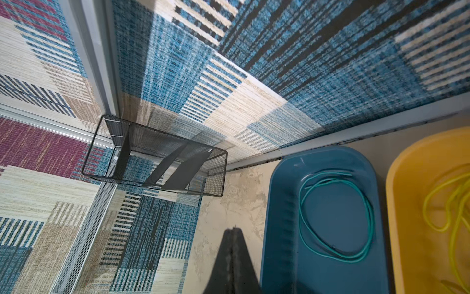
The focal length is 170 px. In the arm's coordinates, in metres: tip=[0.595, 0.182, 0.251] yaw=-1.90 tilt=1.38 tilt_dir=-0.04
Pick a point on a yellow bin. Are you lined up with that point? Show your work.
Yellow bin: pixel (420, 278)
Spot straight below the gripper: (395, 273)
Offset right in the image ≈ 0.027 m
Offset up in the image ≈ -0.009 m
Image right, in the arm's axes = (cos(yaw), sin(yaw)) = (cos(-1.90), sin(-1.90)) = (-0.323, -0.946)
Image up, in the arm's axes = (-sin(yaw), cos(yaw)) = (0.946, -0.323)
Move = offset right × image right + offset up × image up = 0.027 × (-0.323, -0.946) + (-0.009) × (0.946, -0.323) = (-0.017, -0.023) m
Goal = tip + move = (0.595, 0.182) + (-0.017, -0.023) = (0.578, 0.159) m
Length of the move = √((-0.017)² + (-0.023)²) = 0.029 m
Lined up (within 0.02 m)? 0.029 ≥ 0.02, so no
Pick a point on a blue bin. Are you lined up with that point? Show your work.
Blue bin: pixel (296, 271)
Spot straight below the gripper: (395, 273)
Offset right in the image ≈ -0.136 m
Offset up in the image ≈ 0.019 m
Image right, in the arm's axes = (cos(yaw), sin(yaw)) = (cos(-1.90), sin(-1.90)) = (-0.323, -0.946)
Image up, in the arm's axes = (-sin(yaw), cos(yaw)) = (0.946, -0.323)
Move = offset right × image right + offset up × image up = -0.136 × (-0.323, -0.946) + 0.019 × (0.946, -0.323) = (0.062, 0.123) m
Goal = tip + move = (0.595, 0.182) + (0.062, 0.123) = (0.657, 0.305) m
Length of the move = √(0.062² + 0.123²) = 0.138 m
Lined up (within 0.02 m)? 0.138 ≥ 0.02, so no
